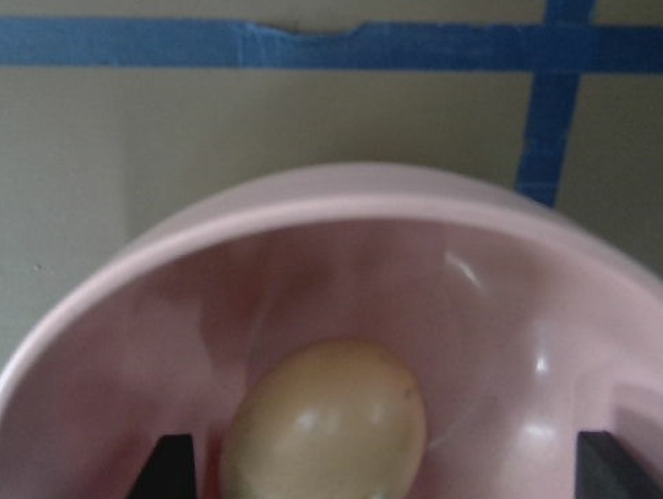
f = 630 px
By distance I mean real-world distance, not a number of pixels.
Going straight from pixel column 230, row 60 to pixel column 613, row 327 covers 3.5 inches.
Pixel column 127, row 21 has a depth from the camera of 4.8 inches.
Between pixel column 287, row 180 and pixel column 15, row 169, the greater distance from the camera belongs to pixel column 15, row 169.
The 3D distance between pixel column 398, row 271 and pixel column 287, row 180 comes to 1.6 inches.
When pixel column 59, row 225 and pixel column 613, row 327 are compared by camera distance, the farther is pixel column 59, row 225.
